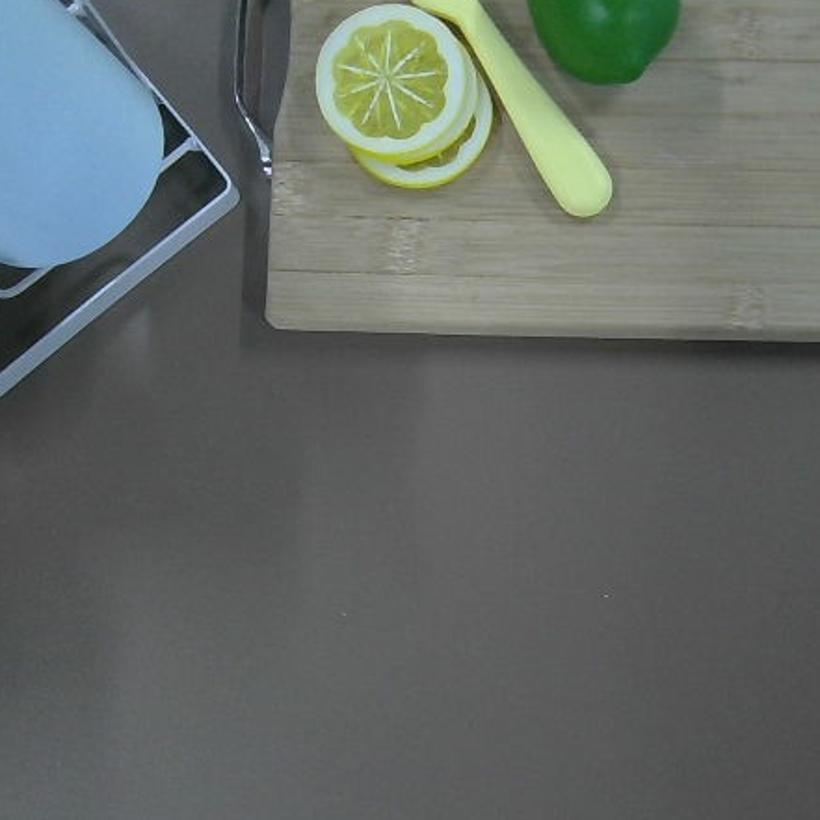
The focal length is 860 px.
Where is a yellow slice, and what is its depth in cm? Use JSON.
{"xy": [396, 77], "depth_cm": 32.8}
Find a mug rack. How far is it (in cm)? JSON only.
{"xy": [41, 307], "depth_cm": 35.2}
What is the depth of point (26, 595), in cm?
34.5
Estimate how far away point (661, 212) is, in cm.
33.6
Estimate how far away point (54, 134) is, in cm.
23.5
